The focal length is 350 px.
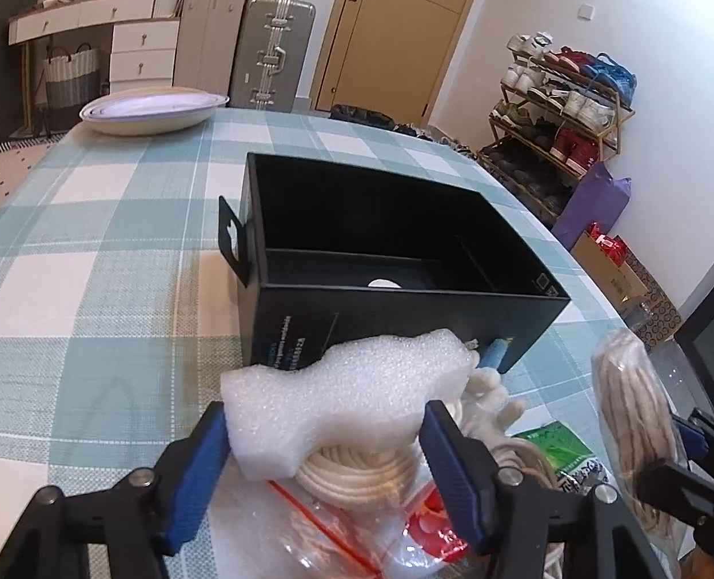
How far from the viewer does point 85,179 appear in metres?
0.25

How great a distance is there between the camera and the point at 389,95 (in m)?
2.28

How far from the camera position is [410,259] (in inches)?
11.14

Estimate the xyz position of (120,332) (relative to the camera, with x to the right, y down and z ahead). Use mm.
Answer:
(-128, 21, 159)

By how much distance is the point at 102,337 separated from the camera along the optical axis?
0.15 metres

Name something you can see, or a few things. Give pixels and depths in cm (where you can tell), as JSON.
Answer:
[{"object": "black box", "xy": [387, 313], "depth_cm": 14.1}, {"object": "white glove", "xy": [490, 405], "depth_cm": 16.0}, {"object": "white foam block", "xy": [347, 387], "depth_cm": 11.3}, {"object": "white dish", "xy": [153, 108]}, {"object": "green packet", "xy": [553, 450]}, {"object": "red packet", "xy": [433, 525], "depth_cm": 11.6}]

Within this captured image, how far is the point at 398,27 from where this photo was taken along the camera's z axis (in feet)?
6.21

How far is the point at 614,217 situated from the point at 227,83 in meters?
1.93

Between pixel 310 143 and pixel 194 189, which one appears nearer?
pixel 194 189

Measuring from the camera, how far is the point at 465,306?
15.3 cm

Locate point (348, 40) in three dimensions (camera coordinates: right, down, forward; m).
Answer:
(-0.018, -1.650, 1.897)

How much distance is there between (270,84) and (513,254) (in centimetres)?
175.6

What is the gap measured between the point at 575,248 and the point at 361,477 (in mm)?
1395

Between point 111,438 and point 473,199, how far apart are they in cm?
28.1

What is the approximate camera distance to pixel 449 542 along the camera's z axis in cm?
11.0

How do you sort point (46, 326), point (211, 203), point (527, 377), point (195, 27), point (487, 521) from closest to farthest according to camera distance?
point (487, 521), point (46, 326), point (527, 377), point (211, 203), point (195, 27)

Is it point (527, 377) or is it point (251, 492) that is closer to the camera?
point (251, 492)

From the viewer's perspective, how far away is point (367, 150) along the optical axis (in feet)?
1.58
